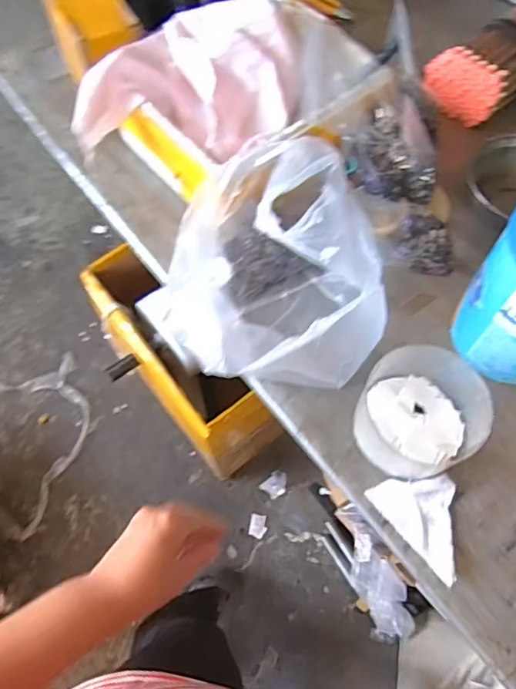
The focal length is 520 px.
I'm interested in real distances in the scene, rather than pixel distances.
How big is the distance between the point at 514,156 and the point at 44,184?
1.539m

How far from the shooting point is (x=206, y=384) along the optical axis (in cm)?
125.5

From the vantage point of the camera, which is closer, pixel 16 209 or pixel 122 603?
pixel 122 603

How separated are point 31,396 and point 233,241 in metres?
1.008

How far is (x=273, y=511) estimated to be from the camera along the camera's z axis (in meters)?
1.259

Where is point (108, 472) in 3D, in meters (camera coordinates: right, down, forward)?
(-0.379, 0.326, 1.323)

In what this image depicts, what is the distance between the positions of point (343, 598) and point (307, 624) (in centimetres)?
10.0

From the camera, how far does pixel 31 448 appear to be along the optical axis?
4.405ft

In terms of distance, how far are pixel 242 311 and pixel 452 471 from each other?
0.911 feet

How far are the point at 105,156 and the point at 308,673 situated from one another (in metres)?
1.096

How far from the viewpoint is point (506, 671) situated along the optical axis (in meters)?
0.444

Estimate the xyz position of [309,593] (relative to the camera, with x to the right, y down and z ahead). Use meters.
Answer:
(0.117, 0.565, 1.184)

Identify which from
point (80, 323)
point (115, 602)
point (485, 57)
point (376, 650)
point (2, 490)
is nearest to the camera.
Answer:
point (115, 602)

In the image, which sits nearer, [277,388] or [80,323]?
[277,388]

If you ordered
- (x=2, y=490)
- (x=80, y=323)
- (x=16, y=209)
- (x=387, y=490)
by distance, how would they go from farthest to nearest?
(x=16, y=209), (x=80, y=323), (x=2, y=490), (x=387, y=490)

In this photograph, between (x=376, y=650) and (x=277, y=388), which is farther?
(x=376, y=650)

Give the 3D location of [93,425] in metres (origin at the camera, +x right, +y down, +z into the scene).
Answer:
(-0.428, 0.212, 1.355)

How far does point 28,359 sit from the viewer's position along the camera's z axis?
1447mm

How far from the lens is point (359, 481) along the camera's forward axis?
0.516m

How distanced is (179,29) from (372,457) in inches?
22.12

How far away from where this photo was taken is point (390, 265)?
610mm

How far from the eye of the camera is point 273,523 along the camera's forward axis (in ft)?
4.092

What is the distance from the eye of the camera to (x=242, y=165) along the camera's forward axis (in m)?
0.542
